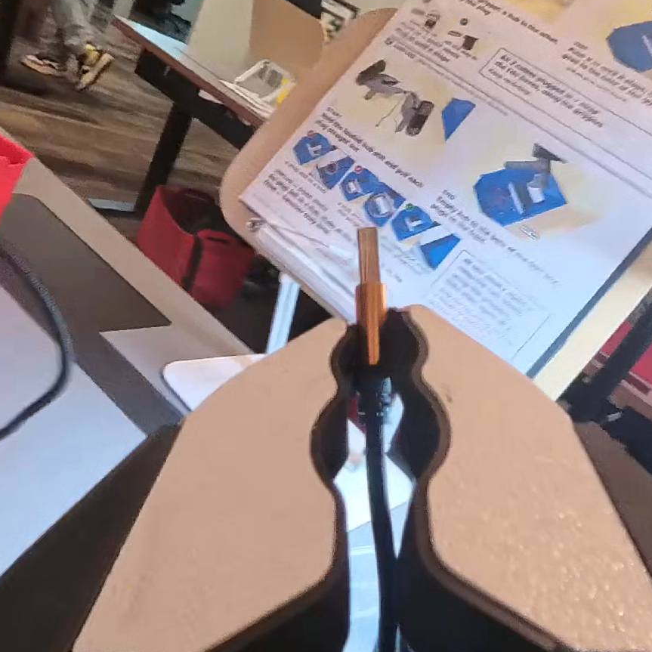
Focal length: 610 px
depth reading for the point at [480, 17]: 505 mm
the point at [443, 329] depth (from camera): 117 mm
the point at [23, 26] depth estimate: 3922 mm
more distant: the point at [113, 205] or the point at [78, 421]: the point at [113, 205]
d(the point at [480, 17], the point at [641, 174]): 193 mm
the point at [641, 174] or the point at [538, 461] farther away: the point at [641, 174]
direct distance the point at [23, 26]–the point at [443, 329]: 4544 mm
